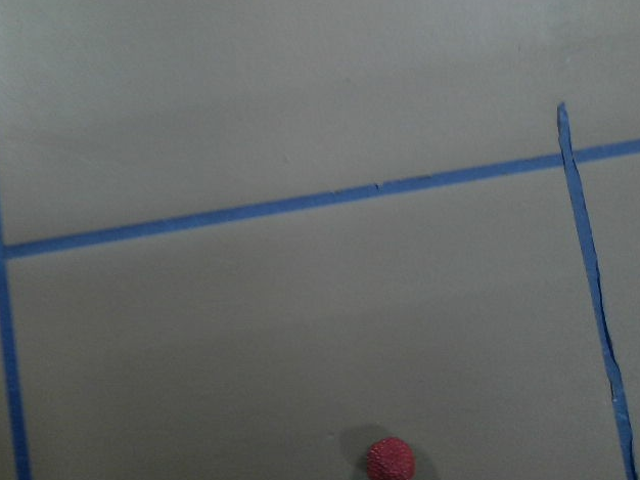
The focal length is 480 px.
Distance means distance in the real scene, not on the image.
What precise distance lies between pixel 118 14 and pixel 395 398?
0.334 m

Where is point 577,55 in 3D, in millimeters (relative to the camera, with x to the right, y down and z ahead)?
(184, -132, 341)

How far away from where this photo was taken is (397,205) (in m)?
0.332

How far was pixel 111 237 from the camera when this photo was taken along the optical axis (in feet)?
1.081

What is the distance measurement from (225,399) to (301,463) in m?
0.066

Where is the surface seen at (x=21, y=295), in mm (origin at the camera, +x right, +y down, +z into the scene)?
(-205, 38, 326)

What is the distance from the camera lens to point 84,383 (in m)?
0.321

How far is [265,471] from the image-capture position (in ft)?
1.037

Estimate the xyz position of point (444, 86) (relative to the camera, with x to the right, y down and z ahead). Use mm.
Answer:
(88, -109, 339)

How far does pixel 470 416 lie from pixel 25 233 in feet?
1.085

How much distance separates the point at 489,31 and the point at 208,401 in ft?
1.070

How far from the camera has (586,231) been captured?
1.084 ft

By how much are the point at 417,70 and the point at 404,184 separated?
83mm

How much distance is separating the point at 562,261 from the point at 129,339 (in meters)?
0.302

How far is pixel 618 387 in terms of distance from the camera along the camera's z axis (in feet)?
1.054

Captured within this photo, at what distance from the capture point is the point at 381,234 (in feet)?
1.082

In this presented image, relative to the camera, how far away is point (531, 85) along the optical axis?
0.339 m

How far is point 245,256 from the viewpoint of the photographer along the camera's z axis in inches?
12.92
